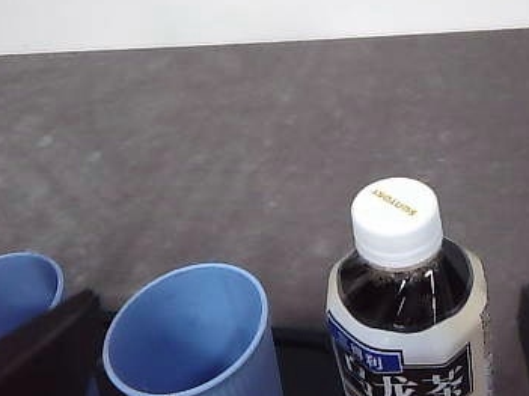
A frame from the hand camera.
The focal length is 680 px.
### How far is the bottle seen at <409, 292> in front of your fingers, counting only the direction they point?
9.6 cm

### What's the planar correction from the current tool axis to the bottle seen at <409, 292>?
Right 3.4 cm / down 6.0 cm

